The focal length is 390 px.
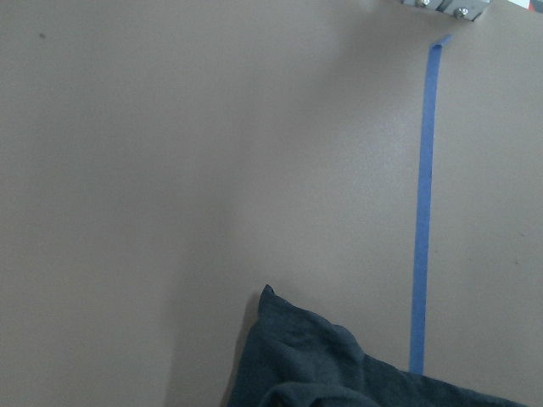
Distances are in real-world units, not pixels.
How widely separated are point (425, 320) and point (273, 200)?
131 mm

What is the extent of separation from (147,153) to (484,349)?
0.263 meters

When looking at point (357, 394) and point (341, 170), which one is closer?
point (357, 394)

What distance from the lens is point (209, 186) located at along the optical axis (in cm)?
26.2

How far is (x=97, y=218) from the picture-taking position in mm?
248

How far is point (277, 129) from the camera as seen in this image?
27.7 centimetres

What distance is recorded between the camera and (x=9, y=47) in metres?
0.261

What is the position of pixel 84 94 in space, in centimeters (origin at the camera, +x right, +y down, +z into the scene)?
(-12.5, -7.4, 26.2)

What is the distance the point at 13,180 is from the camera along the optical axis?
0.245 m

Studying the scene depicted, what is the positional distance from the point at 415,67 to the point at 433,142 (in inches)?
2.40

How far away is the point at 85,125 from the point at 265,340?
0.180 metres

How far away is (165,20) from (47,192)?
0.471ft

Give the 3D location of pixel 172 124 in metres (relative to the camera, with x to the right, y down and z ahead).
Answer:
(-0.067, -0.055, 0.267)

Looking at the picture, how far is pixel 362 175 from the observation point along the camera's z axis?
0.280 meters

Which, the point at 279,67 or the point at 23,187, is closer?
the point at 23,187

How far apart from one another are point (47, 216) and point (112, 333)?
8.2cm

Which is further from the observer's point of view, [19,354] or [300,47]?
[300,47]

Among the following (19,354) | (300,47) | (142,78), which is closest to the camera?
(19,354)

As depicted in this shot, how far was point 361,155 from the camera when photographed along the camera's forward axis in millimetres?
283

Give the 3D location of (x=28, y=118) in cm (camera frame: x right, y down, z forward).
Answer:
(-15.7, -5.6, 25.4)

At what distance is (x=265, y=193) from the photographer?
10.50 inches

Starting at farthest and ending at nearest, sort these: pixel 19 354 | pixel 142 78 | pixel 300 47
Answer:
pixel 300 47
pixel 142 78
pixel 19 354

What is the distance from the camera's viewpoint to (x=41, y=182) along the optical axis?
24.7cm
